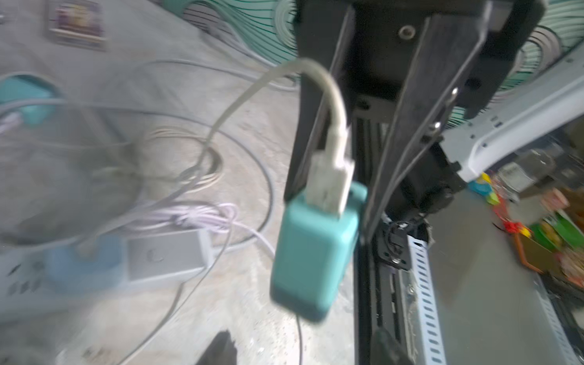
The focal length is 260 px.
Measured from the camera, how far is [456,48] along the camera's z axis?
9.6 cm

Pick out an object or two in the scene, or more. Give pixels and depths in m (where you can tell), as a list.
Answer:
- blue charger (84, 261): 0.202 m
- white cable (337, 110)

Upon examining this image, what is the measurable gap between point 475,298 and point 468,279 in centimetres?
3.2

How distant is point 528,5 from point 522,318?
604 mm

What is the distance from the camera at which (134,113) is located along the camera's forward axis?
36.7 centimetres

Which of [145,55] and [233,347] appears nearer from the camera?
[233,347]

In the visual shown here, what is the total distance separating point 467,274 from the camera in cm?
48.0

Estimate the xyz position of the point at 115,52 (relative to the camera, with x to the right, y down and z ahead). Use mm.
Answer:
(-265, -182, 412)

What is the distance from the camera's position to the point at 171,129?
37.9 centimetres

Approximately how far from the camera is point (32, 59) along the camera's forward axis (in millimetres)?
348

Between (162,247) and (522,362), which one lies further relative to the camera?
(522,362)

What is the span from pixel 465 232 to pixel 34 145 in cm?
71.0

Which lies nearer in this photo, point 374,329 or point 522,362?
point 374,329

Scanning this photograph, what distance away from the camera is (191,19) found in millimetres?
592

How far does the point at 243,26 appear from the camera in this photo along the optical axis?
58.9 centimetres

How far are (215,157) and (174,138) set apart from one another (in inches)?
2.29

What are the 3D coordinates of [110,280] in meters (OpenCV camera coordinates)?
(-0.149, 0.076, 0.222)

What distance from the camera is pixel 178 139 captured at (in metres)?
0.37
